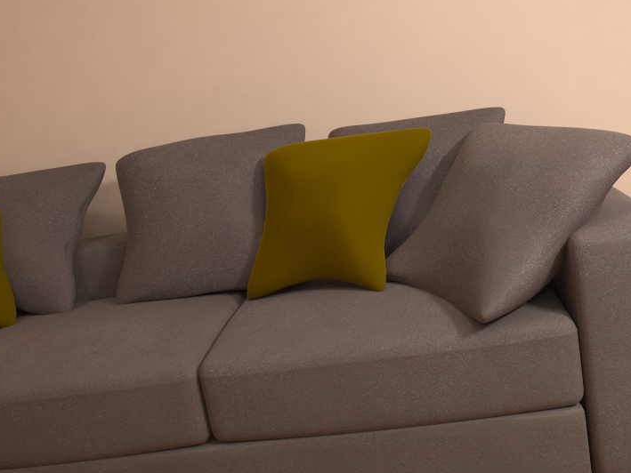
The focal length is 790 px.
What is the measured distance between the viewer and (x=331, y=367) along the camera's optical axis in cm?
211

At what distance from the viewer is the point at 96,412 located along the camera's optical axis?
7.28 feet

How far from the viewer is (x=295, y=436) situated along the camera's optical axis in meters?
2.19

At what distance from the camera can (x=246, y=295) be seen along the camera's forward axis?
293 cm

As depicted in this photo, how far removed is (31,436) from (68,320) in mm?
625

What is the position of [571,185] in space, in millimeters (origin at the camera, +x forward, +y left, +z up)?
(2039, -653, 130)

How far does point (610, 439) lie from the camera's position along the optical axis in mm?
2087

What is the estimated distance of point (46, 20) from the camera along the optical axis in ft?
11.4

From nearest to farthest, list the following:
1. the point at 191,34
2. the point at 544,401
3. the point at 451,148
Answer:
1. the point at 544,401
2. the point at 451,148
3. the point at 191,34

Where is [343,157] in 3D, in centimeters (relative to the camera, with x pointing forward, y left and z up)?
(260, -9, 26)

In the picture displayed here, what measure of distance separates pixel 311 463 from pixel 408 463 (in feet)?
0.87

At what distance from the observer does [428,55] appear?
3.32 m

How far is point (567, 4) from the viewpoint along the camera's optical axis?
3.22 metres

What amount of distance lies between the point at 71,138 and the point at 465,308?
217 cm

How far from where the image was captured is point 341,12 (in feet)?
10.9

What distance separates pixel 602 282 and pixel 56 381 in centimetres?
151

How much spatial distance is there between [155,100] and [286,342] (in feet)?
5.53

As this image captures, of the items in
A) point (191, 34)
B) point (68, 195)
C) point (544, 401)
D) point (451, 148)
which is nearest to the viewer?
point (544, 401)

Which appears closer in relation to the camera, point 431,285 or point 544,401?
point 544,401

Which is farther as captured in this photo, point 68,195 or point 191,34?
point 191,34

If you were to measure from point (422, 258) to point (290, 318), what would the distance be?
0.44 metres

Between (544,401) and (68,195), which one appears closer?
(544,401)

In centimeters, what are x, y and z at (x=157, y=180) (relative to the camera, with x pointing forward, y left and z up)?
(294, 59, 21)
